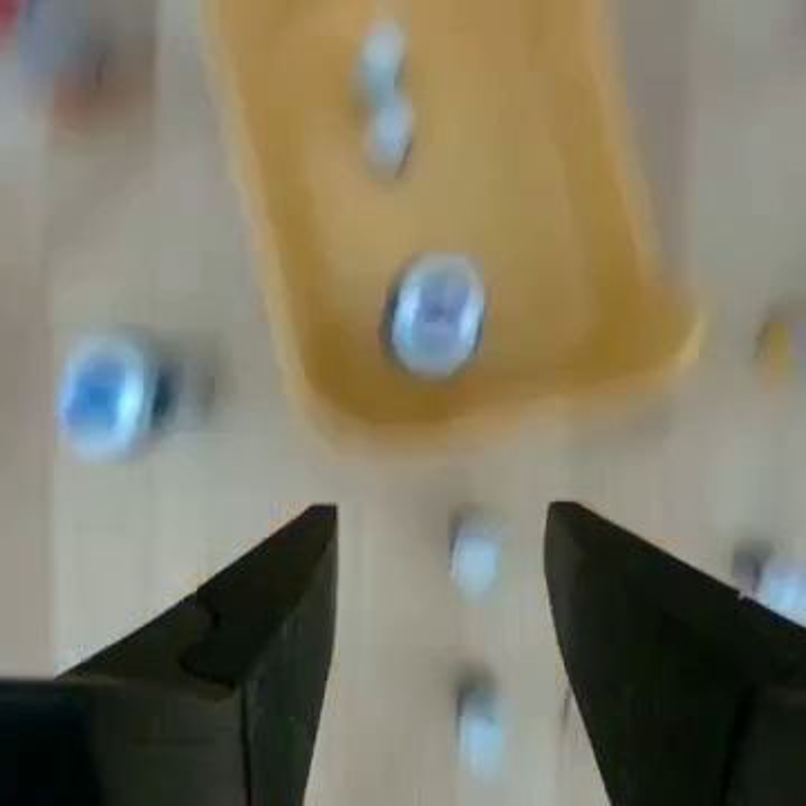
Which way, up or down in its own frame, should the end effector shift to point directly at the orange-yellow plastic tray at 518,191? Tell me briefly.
Move the gripper up.

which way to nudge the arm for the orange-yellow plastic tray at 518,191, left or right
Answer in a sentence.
Relative to my fingers, the orange-yellow plastic tray at 518,191 is on my right.

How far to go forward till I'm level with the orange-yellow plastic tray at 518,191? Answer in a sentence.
Depth-wise, along the approach, the orange-yellow plastic tray at 518,191 lies in front of the fingers by 23.3 centimetres.

